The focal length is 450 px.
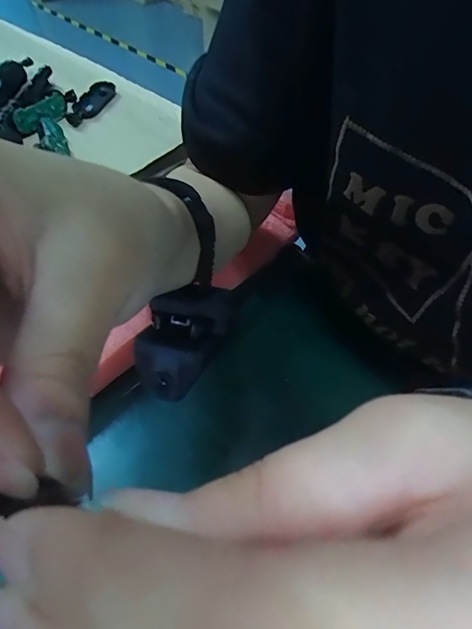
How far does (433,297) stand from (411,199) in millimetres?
55

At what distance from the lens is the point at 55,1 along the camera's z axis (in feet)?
6.57

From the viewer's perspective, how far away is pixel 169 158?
0.33m

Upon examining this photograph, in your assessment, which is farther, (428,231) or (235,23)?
(235,23)

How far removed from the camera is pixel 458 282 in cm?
22.9

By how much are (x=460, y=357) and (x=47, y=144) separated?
286 mm

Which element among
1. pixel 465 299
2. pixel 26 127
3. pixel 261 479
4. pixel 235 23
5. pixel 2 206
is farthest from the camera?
pixel 26 127

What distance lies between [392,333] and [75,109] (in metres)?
0.28

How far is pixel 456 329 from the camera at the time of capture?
234 millimetres

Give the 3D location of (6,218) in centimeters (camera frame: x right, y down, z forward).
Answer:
(-4.6, -1.9, 9.0)

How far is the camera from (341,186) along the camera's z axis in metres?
0.24

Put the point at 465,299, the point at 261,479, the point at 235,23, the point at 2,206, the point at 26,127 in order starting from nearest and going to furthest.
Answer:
1. the point at 261,479
2. the point at 2,206
3. the point at 465,299
4. the point at 235,23
5. the point at 26,127

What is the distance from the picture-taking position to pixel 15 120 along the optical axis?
1.024 feet

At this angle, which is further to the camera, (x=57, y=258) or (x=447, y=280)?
(x=447, y=280)

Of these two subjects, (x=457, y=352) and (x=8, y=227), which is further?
(x=457, y=352)

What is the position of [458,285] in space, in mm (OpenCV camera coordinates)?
(114, -15, 229)

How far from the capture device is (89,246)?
96 millimetres

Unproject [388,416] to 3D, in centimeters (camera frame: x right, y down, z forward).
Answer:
(2.5, 1.7, 7.4)

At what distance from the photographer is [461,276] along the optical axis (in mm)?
227

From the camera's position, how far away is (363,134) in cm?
21.3

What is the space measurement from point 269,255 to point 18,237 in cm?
30.5
